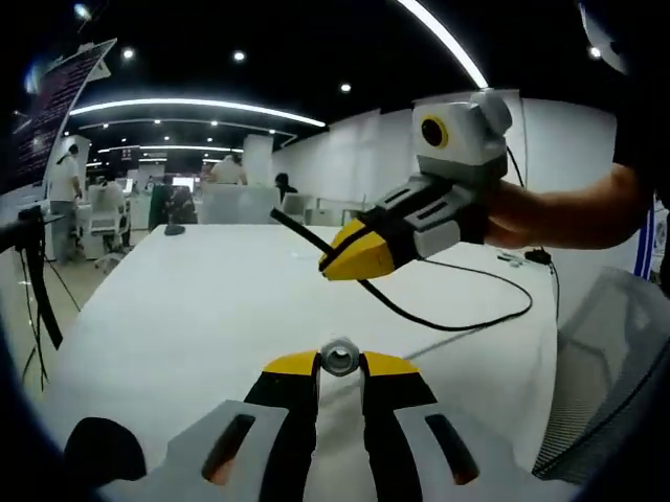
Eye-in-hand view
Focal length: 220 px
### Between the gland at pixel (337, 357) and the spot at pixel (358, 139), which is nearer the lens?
It looks like the gland at pixel (337, 357) is nearer.

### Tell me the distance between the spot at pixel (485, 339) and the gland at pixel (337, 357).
It's about 0.260 m.

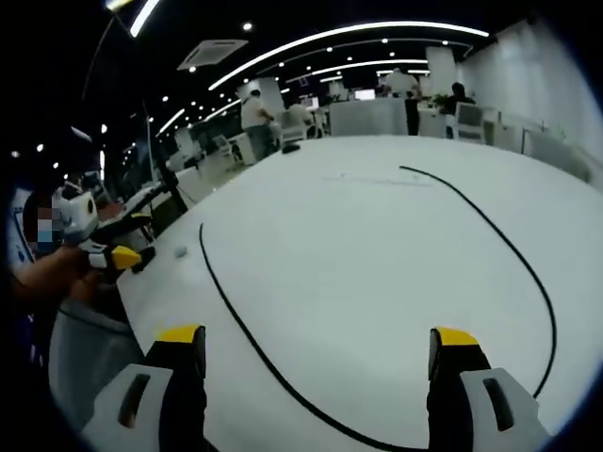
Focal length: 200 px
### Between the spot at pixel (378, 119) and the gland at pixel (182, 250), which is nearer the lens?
It looks like the gland at pixel (182, 250) is nearer.

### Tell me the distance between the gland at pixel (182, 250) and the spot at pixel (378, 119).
It's about 1.118 m.

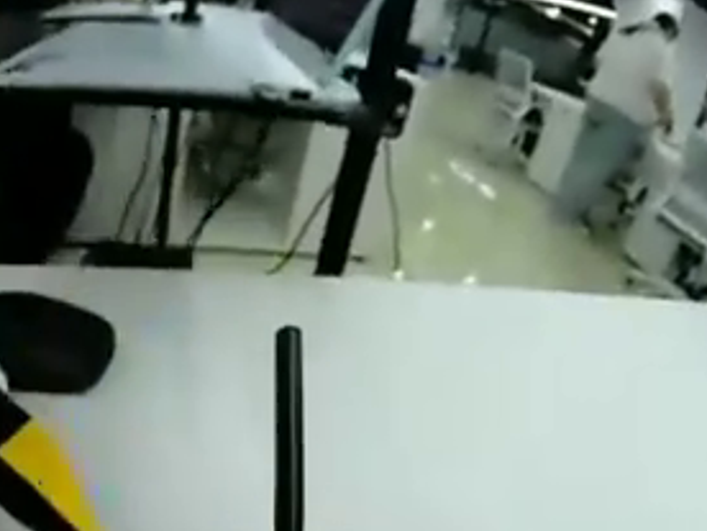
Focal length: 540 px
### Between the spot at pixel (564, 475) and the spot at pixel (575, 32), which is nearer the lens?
It looks like the spot at pixel (564, 475) is nearer.

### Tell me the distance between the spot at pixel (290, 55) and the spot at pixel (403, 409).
It's about 0.309 m.

